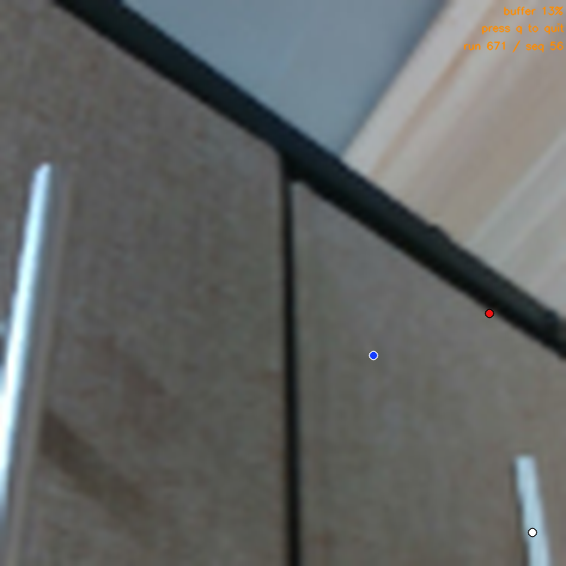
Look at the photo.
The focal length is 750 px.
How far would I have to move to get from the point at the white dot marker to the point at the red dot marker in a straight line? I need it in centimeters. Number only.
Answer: 11.6
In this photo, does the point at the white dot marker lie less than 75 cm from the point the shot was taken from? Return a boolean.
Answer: True
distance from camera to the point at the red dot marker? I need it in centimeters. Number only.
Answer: 42.2
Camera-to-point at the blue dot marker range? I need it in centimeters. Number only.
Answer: 34.9
